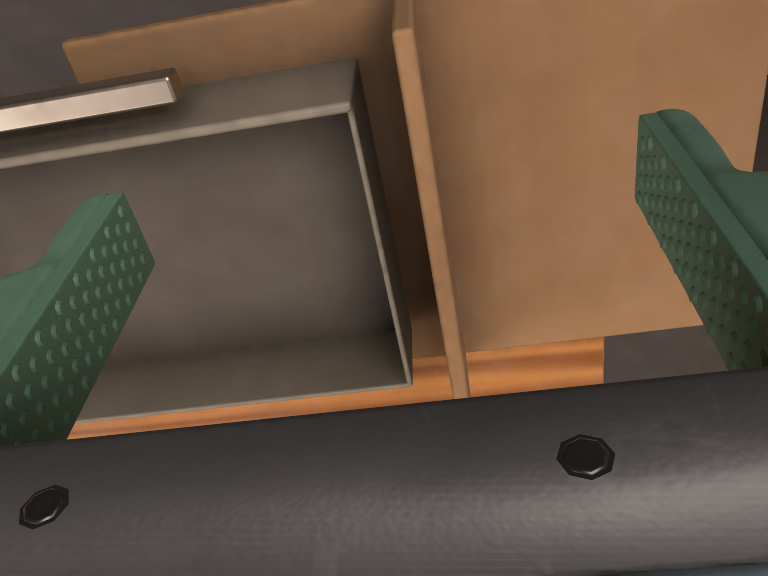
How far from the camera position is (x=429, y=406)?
0.067 m

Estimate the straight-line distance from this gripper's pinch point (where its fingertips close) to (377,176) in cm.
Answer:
17.9

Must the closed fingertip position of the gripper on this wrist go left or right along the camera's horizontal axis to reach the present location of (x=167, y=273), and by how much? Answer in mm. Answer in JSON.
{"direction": "left", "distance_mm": 119}

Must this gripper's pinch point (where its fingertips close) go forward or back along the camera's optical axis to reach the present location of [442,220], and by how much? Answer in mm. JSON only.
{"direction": "forward", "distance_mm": 134}

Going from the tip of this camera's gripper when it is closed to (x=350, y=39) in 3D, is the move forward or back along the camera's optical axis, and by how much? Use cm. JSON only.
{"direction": "forward", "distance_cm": 15.9}

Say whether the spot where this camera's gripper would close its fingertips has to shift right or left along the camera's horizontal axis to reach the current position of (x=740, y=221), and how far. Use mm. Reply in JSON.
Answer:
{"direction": "right", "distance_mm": 55}

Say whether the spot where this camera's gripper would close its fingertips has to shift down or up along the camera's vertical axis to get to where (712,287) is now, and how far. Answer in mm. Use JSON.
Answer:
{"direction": "down", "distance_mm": 21}

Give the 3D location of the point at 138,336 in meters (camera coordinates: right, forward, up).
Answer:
(-0.147, 0.409, -0.029)

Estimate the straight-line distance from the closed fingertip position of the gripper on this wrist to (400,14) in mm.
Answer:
130

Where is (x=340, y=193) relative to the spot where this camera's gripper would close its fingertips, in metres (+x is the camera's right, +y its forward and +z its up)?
(-0.021, 0.196, 0.027)

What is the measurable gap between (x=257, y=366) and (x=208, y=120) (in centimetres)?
16.5

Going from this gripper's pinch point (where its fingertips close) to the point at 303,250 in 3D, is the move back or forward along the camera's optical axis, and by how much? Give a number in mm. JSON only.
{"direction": "forward", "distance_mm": 218}

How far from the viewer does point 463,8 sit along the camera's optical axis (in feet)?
0.989

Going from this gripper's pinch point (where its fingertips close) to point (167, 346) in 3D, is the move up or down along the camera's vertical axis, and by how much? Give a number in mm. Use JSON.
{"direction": "down", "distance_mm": 56}

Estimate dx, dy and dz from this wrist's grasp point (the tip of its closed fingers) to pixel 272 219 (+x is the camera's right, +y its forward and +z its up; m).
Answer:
(-0.057, 0.207, 0.015)

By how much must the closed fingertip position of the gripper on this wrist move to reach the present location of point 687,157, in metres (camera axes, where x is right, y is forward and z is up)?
(0.055, -0.030, 0.002)

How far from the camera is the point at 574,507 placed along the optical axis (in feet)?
0.182

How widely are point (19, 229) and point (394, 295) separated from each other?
0.205m

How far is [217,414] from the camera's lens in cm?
47.3

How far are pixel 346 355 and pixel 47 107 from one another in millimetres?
197
